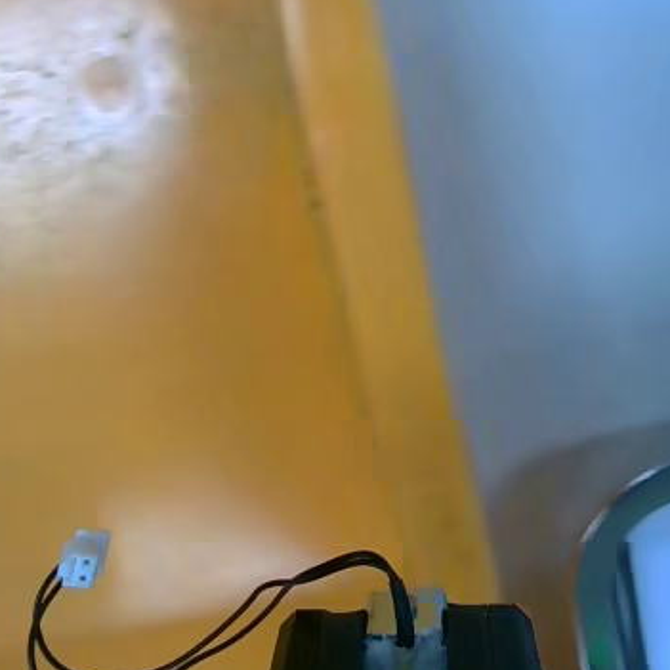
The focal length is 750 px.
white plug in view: Yes
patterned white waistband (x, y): Patterned white waistband not visible
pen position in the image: No pen in view
